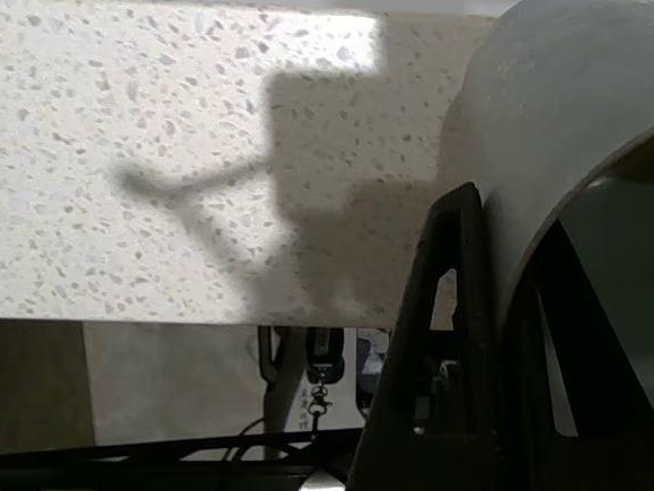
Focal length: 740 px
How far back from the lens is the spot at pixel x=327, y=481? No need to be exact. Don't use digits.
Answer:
seventeen inches
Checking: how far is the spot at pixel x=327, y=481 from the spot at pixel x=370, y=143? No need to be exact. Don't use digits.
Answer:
nine inches
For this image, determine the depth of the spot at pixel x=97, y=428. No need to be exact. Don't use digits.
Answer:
fifty-five inches
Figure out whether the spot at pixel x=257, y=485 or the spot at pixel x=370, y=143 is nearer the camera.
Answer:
the spot at pixel x=370, y=143
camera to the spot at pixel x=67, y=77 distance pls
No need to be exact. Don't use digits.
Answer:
eleven inches
